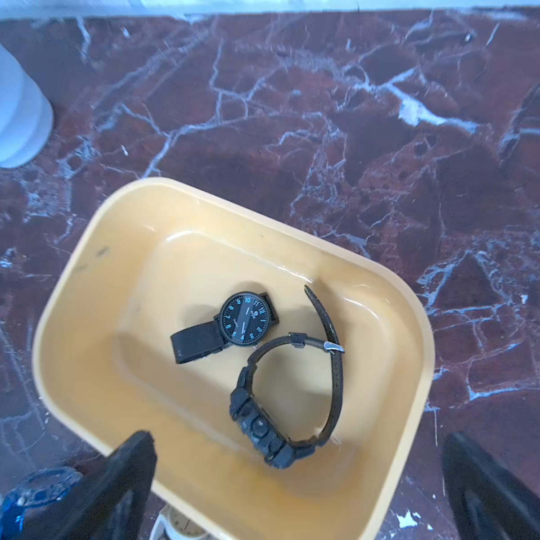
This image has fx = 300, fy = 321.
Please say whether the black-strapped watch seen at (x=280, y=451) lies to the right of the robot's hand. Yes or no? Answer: no
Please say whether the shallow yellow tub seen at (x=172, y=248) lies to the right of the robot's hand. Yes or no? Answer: no
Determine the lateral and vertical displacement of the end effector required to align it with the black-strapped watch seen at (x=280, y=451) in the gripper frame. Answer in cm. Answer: 1.0 cm to the left, 8.4 cm down
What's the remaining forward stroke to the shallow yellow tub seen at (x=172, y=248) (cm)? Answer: 19.1 cm
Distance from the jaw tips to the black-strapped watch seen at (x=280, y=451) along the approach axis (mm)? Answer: 57 mm
